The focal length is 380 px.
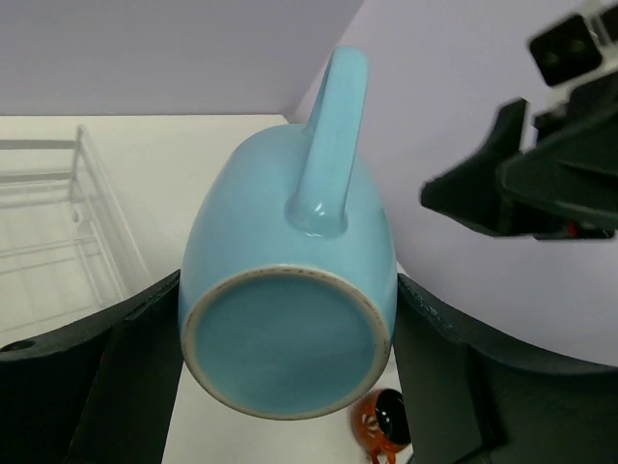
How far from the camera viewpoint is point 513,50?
630 millimetres

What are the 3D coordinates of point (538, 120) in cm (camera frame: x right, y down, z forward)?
(16.5, -8.2, 26.8)

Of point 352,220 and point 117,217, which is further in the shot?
point 117,217

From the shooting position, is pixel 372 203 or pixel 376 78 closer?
pixel 372 203

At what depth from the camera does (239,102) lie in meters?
0.799

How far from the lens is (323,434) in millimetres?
491

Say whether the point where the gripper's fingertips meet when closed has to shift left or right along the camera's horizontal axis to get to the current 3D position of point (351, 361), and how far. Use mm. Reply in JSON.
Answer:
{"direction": "right", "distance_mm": 19}

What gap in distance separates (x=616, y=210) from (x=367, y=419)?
404 mm

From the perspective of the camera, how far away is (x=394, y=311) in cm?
11.1

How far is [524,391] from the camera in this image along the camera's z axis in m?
0.055

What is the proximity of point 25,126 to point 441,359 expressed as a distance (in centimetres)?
63.9

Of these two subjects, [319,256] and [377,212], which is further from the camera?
[377,212]

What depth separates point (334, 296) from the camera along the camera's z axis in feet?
0.321

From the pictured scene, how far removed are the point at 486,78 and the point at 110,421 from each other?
756 millimetres

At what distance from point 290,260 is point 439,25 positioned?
0.757m

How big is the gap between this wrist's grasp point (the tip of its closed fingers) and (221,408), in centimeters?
36.2

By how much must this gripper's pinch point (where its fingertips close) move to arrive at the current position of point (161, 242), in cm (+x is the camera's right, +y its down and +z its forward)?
(-20.1, -0.7, 38.6)

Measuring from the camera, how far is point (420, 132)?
764 mm

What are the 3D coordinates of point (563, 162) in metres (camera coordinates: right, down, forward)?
(0.123, -0.034, 0.179)

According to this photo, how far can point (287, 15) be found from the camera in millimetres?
676

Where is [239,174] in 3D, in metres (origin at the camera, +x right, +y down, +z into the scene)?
(-0.022, -0.020, 0.124)

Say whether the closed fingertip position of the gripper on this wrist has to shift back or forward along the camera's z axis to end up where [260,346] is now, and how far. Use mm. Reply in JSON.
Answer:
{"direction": "back", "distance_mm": 43}

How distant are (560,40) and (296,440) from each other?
18.98 inches

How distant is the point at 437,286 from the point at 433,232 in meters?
0.121

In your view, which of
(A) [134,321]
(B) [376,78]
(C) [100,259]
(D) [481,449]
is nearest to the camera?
(D) [481,449]

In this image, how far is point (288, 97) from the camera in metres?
0.888

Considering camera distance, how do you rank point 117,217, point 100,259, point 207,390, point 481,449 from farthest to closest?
point 117,217 → point 100,259 → point 207,390 → point 481,449
